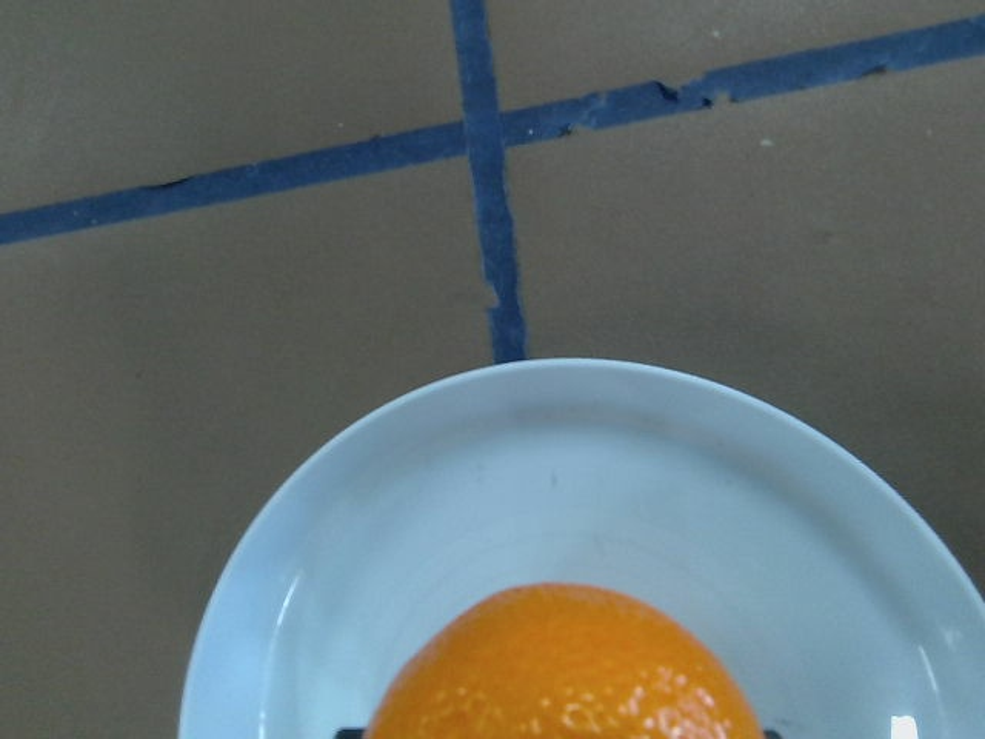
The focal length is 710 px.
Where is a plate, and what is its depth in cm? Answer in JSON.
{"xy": [651, 484], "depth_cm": 17.4}
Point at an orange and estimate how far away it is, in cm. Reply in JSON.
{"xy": [548, 661], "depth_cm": 12.4}
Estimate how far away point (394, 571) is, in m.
0.184
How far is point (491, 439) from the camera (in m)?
0.179
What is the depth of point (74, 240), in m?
0.216
